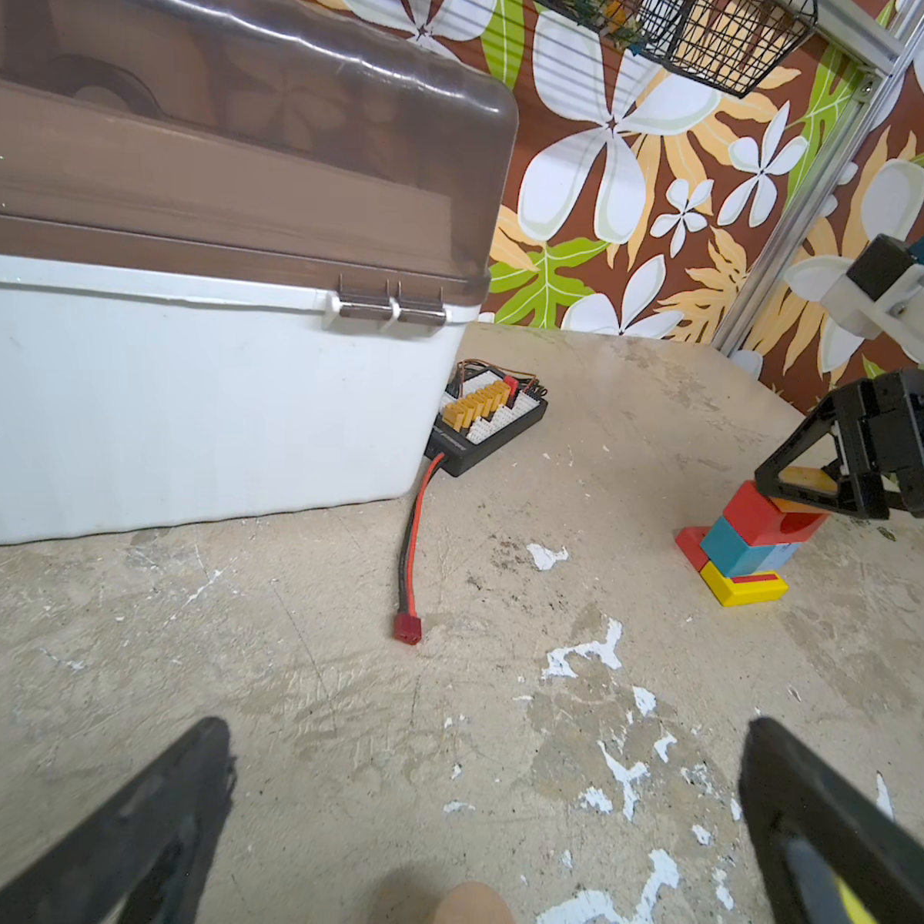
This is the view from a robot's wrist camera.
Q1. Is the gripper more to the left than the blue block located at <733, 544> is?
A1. Yes

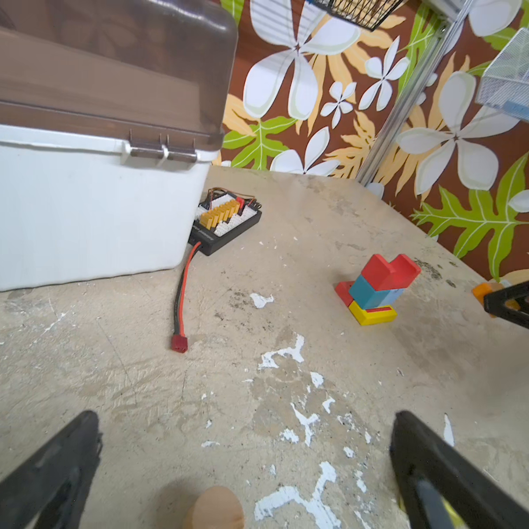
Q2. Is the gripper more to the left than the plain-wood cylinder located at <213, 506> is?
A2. No

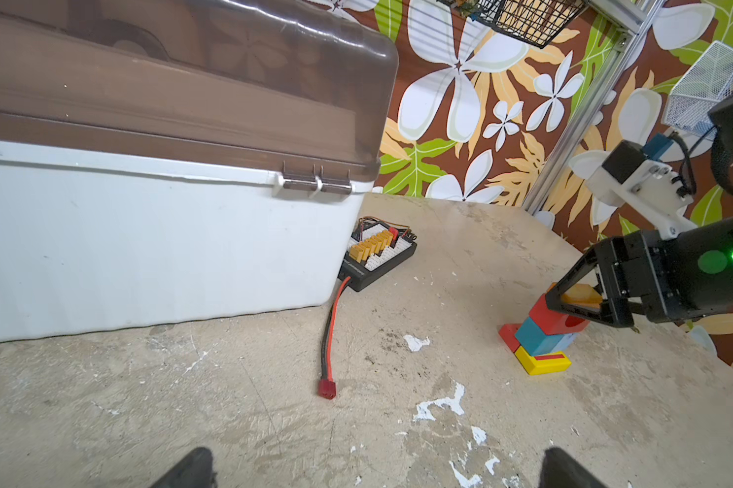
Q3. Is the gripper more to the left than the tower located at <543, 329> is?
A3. Yes

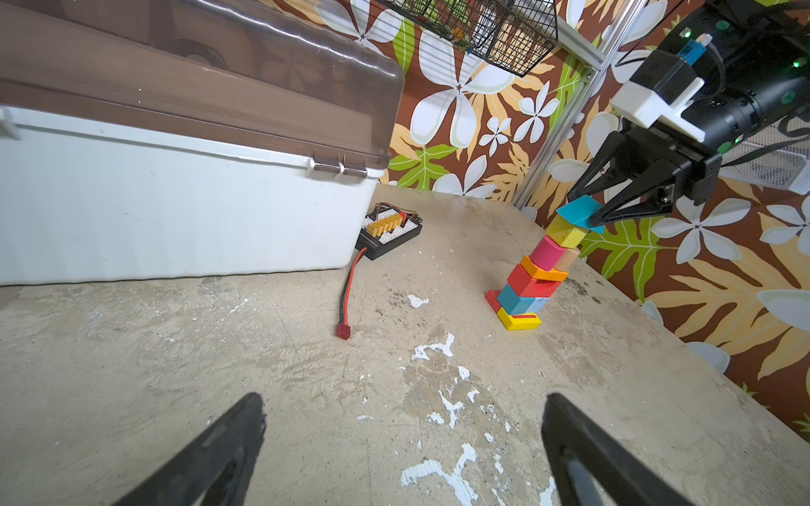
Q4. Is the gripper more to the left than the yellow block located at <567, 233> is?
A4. Yes

